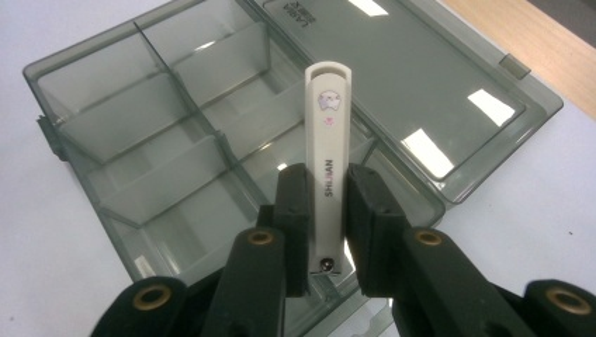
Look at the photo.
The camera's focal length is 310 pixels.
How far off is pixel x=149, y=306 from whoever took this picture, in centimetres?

5.2 cm

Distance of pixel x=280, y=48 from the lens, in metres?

0.196 m

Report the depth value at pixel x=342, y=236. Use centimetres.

8.9 cm

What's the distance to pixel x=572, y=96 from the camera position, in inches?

9.5 in

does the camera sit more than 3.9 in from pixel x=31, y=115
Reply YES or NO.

YES

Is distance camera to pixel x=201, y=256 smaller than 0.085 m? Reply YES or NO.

NO

